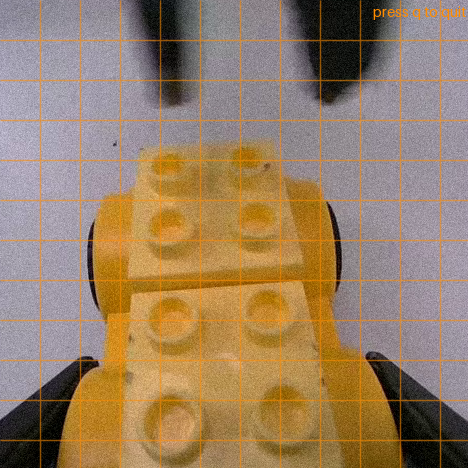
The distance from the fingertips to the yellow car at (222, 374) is 3.4 centimeters.
